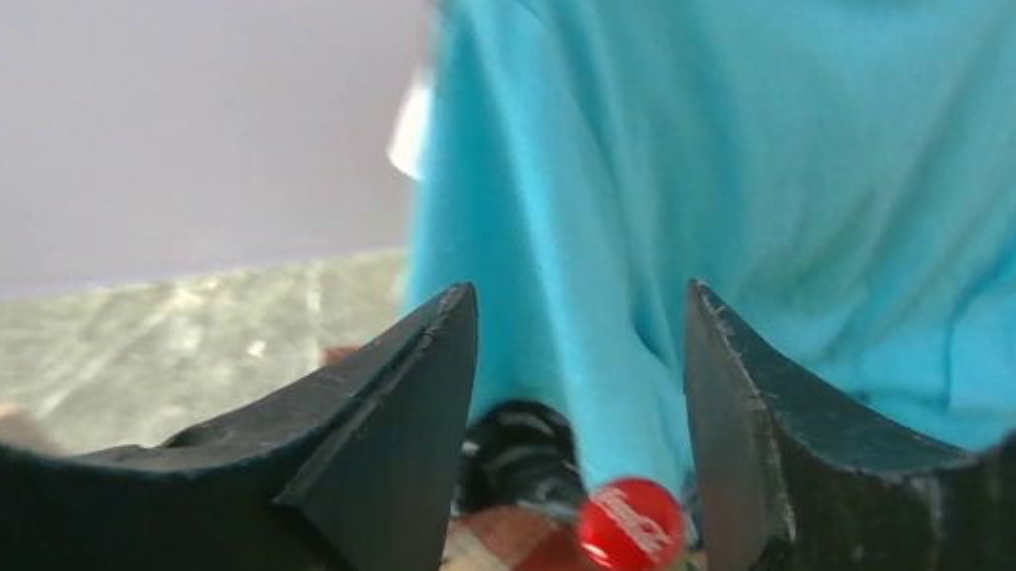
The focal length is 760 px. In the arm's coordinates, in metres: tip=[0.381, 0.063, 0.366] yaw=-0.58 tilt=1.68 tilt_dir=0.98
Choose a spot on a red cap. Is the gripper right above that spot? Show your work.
Red cap: at (629, 527)
Spot straight below the gripper: (616, 477)
Error right in the image ~ 0.003 m
Error up in the image ~ -0.014 m
Image right, in the arm's axes = (cos(yaw), sin(yaw)) = (cos(-0.58), sin(-0.58)) = (0.836, -0.548)
Image up, in the arm's axes = (-sin(yaw), cos(yaw)) = (0.548, 0.836)
Move = error right * image right + error up * image up = 0.003 * (0.836, -0.548) + (-0.014) * (0.548, 0.836) = (-0.005, -0.013) m
New position = tip + move = (0.381, 0.063) + (-0.005, -0.013) = (0.376, 0.050) m
Distance to move = sqrt((-0.005)**2 + (-0.013)**2) = 0.014 m
Lined up (within 0.02 m)? 0.014 < 0.02, so yes
